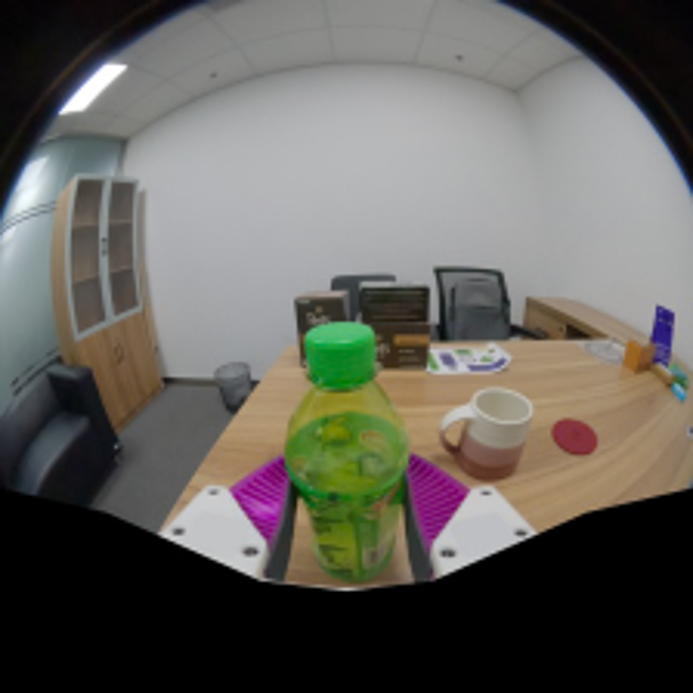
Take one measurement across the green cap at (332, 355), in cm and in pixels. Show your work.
True size ≈ 2.4 cm
Edges: (307, 355), (375, 355)
Apparent size = 375 - 307 = 68 px
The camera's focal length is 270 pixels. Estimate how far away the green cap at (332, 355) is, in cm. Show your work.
Depth = focal length · true size / apparent size = 270 · 2.4 / 68 = 9.5 cm
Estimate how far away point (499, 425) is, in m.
0.225
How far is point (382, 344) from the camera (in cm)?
51.8
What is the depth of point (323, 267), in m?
1.657
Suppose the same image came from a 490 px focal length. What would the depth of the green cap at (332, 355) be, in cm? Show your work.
Depth = focal length · true size / apparent size = 490 · 2.4 / 68 = 17.3 cm
